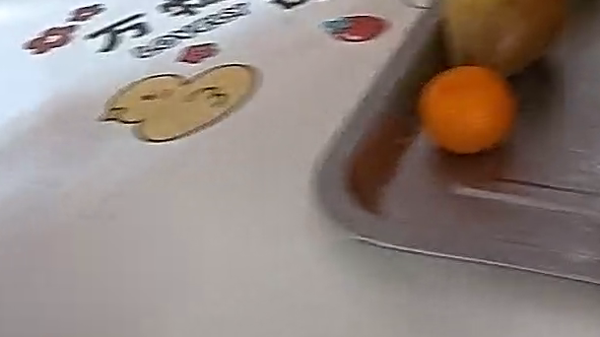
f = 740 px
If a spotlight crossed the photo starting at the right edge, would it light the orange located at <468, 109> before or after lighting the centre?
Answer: Before.
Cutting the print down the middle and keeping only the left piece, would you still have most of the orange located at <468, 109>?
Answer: No.
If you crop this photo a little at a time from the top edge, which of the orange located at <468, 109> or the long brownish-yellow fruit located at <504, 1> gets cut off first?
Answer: The long brownish-yellow fruit.
